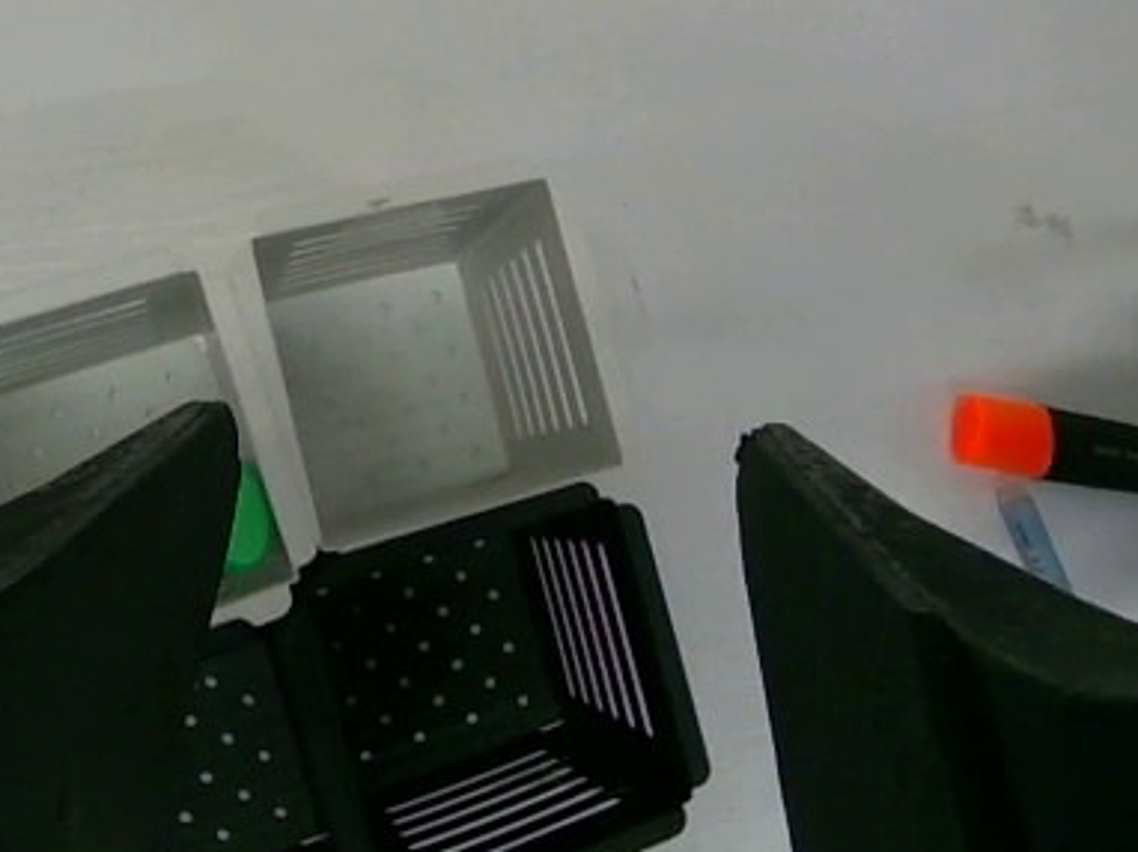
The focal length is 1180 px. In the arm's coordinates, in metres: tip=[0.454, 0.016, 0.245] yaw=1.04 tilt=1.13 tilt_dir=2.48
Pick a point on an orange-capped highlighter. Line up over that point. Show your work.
Orange-capped highlighter: pixel (999, 433)
Spot straight below the gripper: (334, 514)
Gap right in the image ≈ 0.240 m
Gap up in the image ≈ 0.035 m
Image right, in the arm's axes = (cos(yaw), sin(yaw)) = (cos(1.04), sin(1.04)) = (0.506, 0.862)
Image up, in the arm's axes = (-sin(yaw), cos(yaw)) = (-0.862, 0.506)
Move = gap right × image right + gap up × image up = 0.240 × (0.506, 0.862) + 0.035 × (-0.862, 0.506) = (0.091, 0.225) m
New position = tip + move = (0.454, 0.016) + (0.091, 0.225) = (0.545, 0.241) m
Distance to move = √(0.091² + 0.225²) = 0.243 m
Lined up to begin with (within 0.02 m)? 0.243 ≥ 0.02, so no
